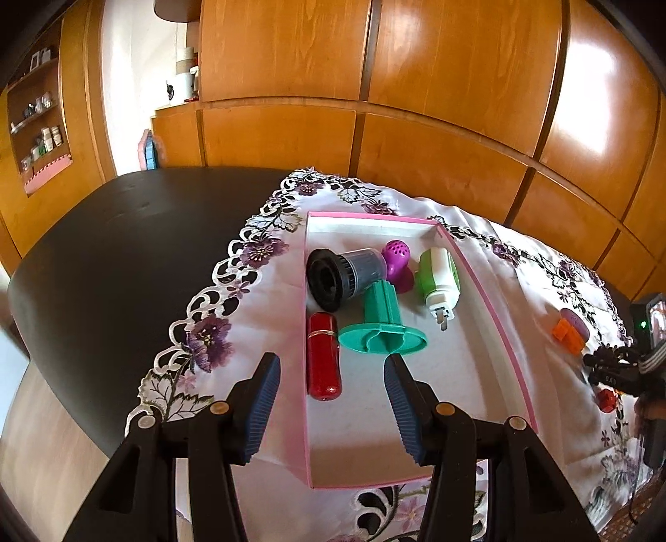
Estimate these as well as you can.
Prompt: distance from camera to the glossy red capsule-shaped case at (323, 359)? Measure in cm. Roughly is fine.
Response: approximately 19 cm

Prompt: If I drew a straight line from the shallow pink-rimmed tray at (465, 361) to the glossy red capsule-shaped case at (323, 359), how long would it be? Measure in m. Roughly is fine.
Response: approximately 0.14 m

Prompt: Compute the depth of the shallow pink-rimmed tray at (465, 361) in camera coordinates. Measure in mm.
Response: approximately 219 mm

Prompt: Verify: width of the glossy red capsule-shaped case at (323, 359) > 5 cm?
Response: no

